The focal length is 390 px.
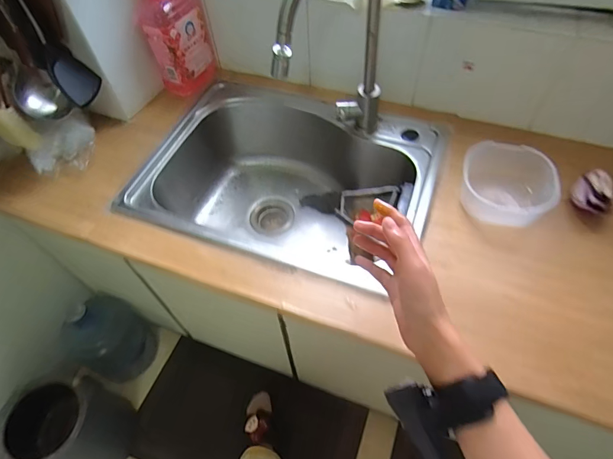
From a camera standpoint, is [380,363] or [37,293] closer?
[380,363]

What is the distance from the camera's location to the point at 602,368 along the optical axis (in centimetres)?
55.0

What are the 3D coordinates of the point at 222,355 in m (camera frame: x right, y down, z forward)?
(-0.270, 0.407, 1.252)

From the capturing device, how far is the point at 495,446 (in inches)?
12.05

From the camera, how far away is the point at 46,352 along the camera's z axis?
1181 millimetres

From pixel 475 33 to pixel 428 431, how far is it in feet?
2.38

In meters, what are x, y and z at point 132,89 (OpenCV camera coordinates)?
(-0.389, -0.312, 0.868)

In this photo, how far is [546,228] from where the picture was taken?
68.6cm

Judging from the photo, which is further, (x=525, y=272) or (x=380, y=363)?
(x=380, y=363)

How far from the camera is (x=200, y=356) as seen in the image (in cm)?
126.6

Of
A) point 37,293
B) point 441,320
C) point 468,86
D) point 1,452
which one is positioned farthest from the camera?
point 37,293

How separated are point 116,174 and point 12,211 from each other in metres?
0.21

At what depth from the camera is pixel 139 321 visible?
3.815ft

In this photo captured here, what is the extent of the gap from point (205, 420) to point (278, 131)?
0.89 metres

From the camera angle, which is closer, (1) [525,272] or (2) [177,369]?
(1) [525,272]

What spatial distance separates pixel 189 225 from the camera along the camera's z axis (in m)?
0.74

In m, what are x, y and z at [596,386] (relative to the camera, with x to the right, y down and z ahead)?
(0.404, 0.219, 0.541)

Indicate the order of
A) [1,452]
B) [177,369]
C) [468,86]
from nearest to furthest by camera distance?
[468,86], [1,452], [177,369]

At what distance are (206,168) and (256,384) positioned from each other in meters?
0.68

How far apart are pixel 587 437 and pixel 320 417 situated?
26.61 inches

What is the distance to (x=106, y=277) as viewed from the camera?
125.0 cm

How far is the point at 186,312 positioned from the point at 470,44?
106.8 cm

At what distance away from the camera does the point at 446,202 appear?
73.1 centimetres
